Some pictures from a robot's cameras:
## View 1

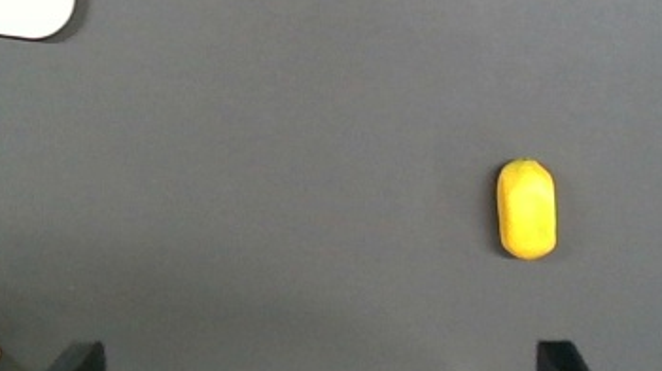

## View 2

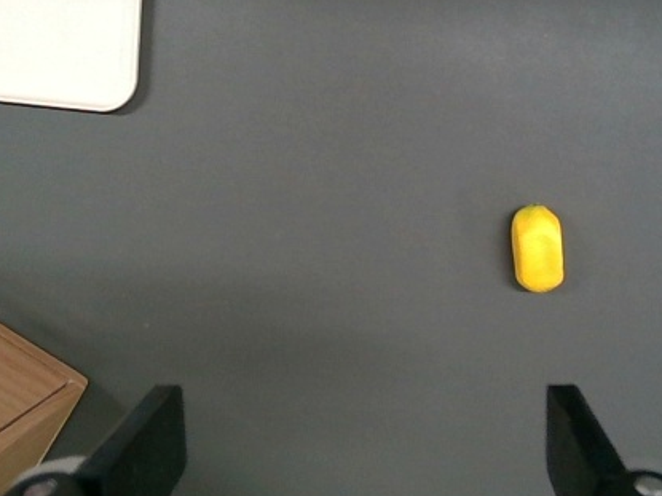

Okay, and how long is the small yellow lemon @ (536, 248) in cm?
8.2

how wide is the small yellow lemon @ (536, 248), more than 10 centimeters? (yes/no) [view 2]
no

